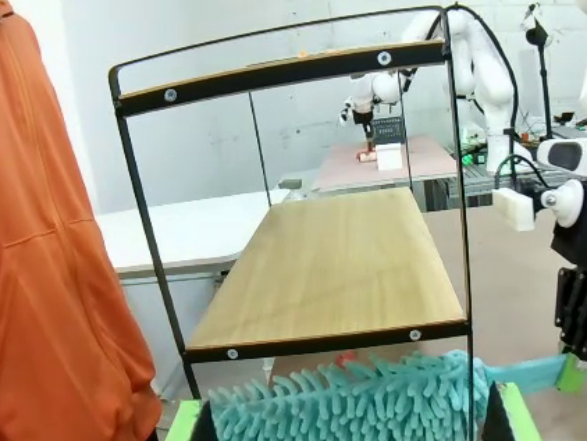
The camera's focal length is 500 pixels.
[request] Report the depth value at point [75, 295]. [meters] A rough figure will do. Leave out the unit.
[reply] 0.6
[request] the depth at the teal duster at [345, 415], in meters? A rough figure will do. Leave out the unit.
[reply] 0.4
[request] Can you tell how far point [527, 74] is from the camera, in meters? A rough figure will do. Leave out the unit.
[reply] 2.9
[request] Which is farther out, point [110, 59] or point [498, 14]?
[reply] point [498, 14]
